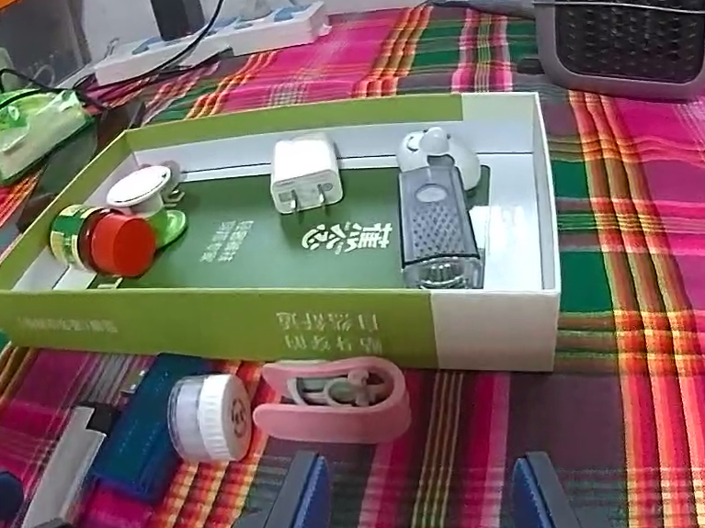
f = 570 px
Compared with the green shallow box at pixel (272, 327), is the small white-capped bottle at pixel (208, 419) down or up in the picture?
Down
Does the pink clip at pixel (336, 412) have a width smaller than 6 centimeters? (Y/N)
Y
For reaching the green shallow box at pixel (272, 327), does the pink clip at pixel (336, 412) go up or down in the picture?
Up
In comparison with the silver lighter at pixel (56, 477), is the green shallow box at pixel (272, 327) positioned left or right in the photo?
Right
